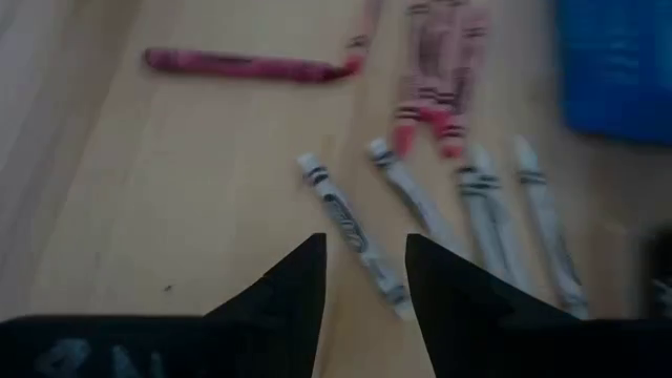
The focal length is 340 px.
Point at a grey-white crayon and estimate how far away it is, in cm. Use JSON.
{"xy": [364, 246], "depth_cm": 14.7}
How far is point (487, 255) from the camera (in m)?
0.151
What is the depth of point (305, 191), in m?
0.151
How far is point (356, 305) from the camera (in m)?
0.143
